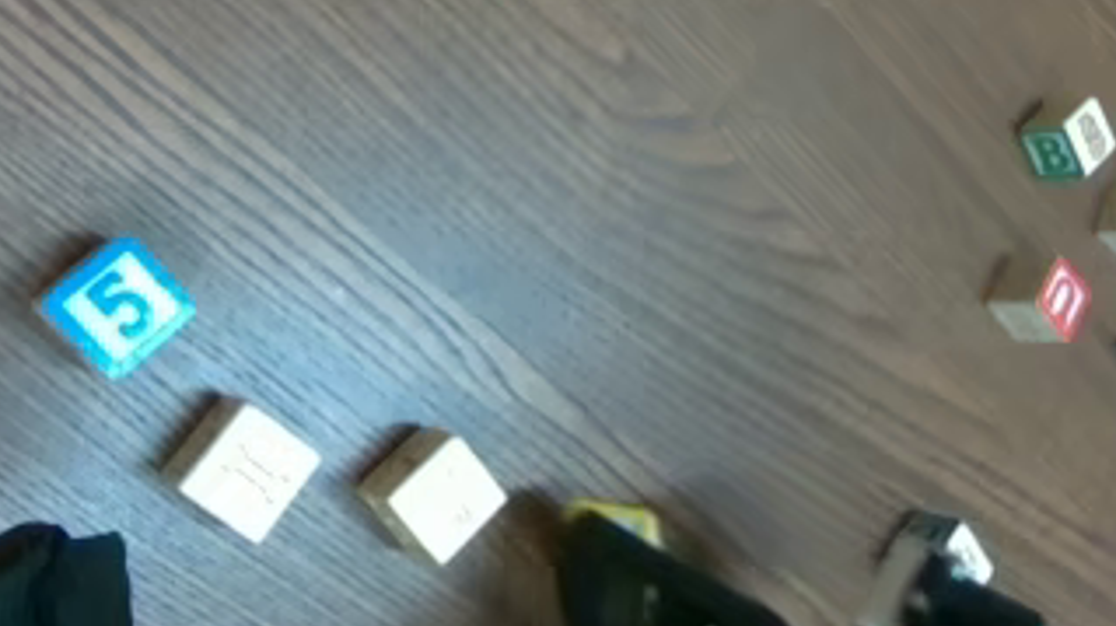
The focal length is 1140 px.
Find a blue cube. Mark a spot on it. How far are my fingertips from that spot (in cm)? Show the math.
Where the fingertips would meet: at (636, 593), depth ≈ 9.5 cm
Blue cube: at (110, 306), depth ≈ 31.2 cm
Ahead = object depth - fingertip depth = 31.2 - 9.5 = 21.7 cm
Right of the fingertips ≈ -14.7 cm
Down from the fingertips ≈ -0.2 cm
Total distance = sqrt(ahead^2 + right^2 + down^2) = sqrt(21.7^2 + (-14.7)^2 + (-0.2)^2) = 26.2 cm
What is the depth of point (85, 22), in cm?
34.2
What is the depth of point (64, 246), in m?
0.33
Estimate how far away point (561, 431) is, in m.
0.42
